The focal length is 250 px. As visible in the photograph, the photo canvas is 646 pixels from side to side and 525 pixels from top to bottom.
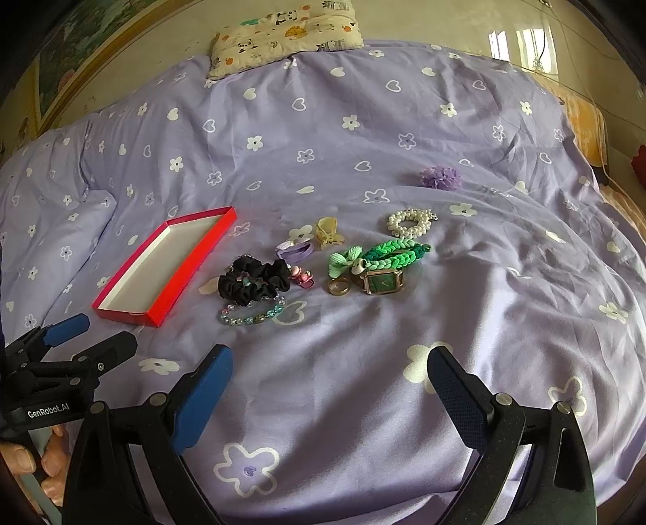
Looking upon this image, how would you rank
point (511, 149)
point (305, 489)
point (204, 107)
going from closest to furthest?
point (305, 489), point (511, 149), point (204, 107)

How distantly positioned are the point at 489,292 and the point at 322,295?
162mm

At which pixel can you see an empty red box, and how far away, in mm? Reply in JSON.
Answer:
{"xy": [184, 278], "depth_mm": 322}

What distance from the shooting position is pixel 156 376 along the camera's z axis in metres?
0.165

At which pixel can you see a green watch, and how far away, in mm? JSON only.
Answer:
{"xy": [382, 281], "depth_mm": 237}

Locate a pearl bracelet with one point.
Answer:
(411, 222)

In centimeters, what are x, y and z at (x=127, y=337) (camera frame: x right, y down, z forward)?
(-13.6, 4.1, 12.4)

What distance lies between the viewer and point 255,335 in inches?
8.23

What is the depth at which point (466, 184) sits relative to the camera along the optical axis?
15.54 inches

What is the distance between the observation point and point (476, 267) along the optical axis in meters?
0.216

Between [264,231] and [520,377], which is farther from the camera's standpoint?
[264,231]

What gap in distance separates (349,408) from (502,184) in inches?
20.39

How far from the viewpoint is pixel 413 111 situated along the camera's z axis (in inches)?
18.29

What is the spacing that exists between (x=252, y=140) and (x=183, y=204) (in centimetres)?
24.0

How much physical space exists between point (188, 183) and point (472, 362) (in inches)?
27.76

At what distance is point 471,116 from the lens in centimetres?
43.2

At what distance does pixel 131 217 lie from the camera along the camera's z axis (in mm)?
576

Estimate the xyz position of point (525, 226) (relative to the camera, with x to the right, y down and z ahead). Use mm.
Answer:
(281, -72, 267)

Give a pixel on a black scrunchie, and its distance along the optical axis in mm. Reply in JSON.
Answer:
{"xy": [252, 282], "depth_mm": 255}

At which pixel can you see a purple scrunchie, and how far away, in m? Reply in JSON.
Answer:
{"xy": [439, 177], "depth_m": 0.378}

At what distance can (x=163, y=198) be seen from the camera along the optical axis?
1.871 feet

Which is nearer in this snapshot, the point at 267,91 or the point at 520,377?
the point at 520,377

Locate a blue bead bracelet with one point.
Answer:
[250, 315]
